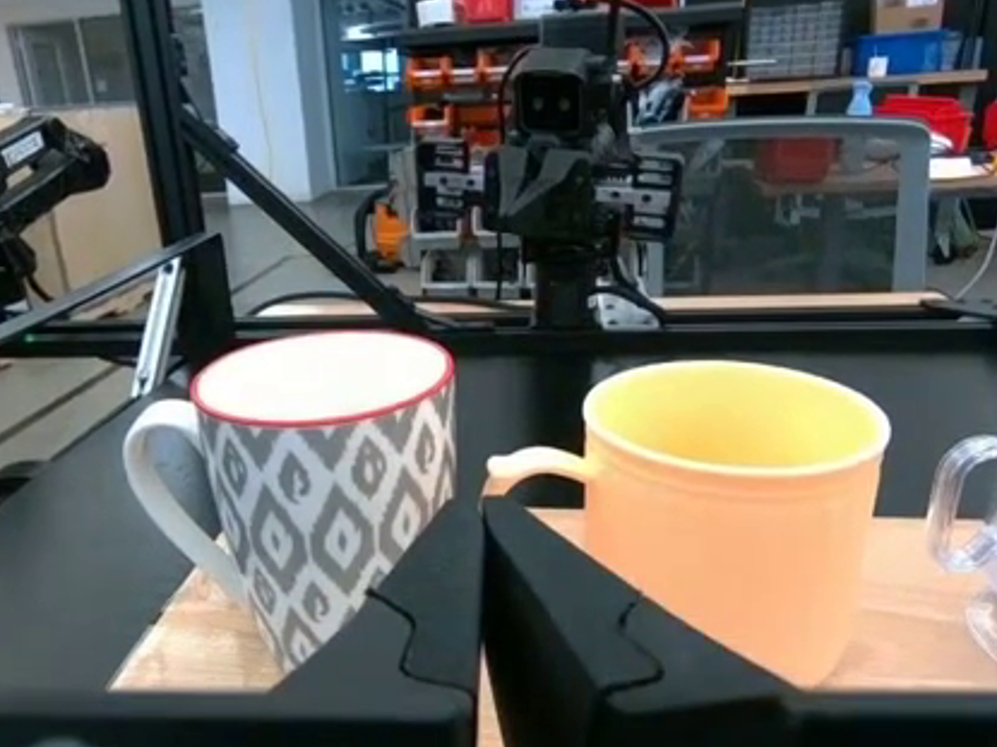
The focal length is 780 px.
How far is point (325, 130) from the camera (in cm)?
497.8
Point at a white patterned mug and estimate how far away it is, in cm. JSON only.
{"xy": [313, 416], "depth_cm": 21.6}
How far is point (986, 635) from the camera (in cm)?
26.3
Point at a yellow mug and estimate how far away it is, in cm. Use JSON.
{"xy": [736, 476], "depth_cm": 19.9}
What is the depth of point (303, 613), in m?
0.24
